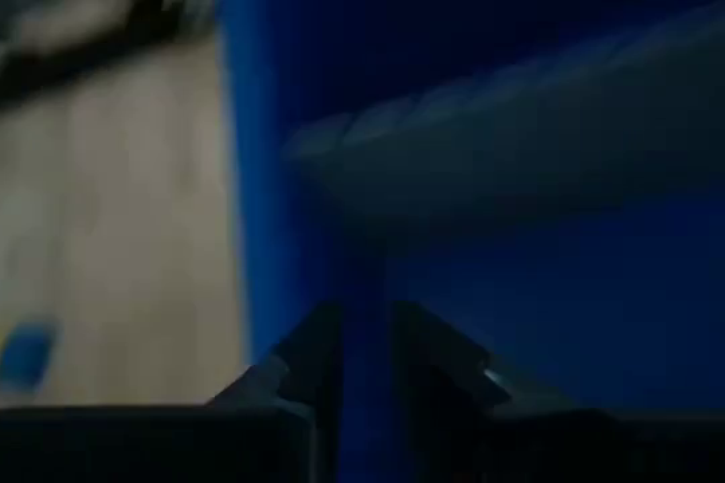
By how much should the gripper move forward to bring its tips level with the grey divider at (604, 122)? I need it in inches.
4.9

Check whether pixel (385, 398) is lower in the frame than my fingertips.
yes

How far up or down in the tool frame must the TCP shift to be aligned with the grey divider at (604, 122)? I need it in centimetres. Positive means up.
3.7

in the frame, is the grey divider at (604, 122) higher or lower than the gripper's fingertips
higher

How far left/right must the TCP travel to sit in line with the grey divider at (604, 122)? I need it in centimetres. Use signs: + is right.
12.8

